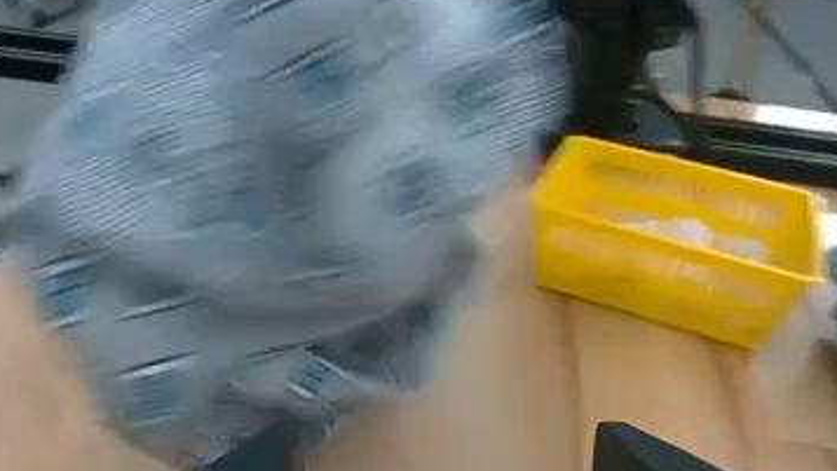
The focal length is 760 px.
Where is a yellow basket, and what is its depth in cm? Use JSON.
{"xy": [613, 188], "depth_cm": 49.3}
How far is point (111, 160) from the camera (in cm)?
21.4
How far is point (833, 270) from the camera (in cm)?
39.3
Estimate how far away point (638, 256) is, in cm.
40.6
